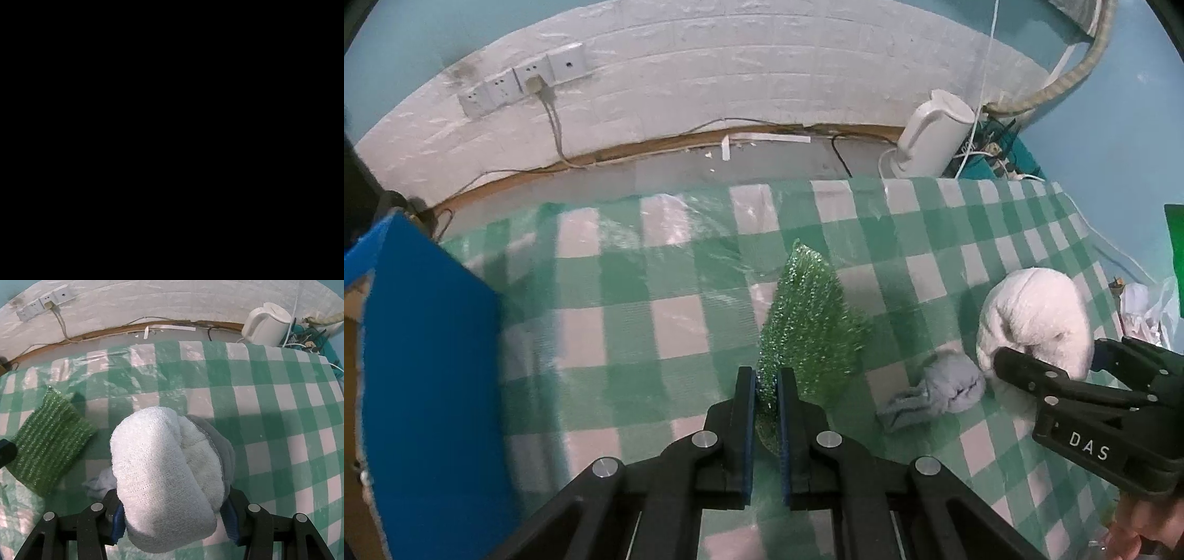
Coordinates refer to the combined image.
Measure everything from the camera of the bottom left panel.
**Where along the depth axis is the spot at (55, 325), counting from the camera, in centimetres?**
58.8 centimetres

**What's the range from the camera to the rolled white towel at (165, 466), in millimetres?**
63 millimetres

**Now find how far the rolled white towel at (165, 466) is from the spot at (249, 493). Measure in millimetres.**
140 millimetres

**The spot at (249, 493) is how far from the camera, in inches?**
6.2 inches

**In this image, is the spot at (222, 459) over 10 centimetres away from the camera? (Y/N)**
N

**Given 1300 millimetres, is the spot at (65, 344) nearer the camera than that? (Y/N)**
Y

